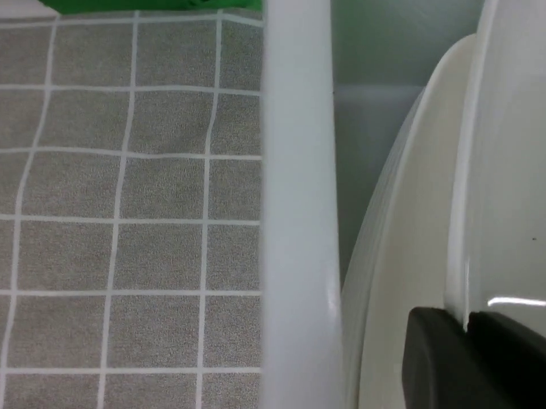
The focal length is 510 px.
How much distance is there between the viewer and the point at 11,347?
9.91 inches

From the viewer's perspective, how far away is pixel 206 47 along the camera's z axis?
0.300m

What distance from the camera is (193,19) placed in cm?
30.4

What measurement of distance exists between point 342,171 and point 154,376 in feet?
0.483

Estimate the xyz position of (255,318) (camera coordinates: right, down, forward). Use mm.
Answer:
(-9, 60, 265)

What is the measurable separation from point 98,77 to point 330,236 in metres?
0.208

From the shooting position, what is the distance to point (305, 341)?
0.129m

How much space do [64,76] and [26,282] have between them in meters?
0.116

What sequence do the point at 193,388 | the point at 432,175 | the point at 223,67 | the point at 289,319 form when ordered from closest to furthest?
1. the point at 289,319
2. the point at 432,175
3. the point at 193,388
4. the point at 223,67

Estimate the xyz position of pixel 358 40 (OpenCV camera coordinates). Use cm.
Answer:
(4.4, -8.5, 26.8)

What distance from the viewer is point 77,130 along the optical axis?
0.926ft

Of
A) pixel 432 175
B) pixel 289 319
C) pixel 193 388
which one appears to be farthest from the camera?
pixel 193 388

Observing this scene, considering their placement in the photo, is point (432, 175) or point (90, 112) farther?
point (90, 112)

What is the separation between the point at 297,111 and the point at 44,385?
0.194 m

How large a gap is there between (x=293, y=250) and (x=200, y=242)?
14.5 centimetres

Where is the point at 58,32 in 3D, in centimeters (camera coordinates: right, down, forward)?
(-12.4, -9.9, 29.7)

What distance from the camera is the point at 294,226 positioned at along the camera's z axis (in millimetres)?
137

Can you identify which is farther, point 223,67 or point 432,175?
point 223,67

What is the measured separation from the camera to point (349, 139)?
294 mm

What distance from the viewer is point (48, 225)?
0.268 m

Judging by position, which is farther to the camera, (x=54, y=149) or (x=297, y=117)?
(x=54, y=149)

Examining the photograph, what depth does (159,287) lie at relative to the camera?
0.870 ft

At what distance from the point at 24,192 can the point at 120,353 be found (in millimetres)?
99
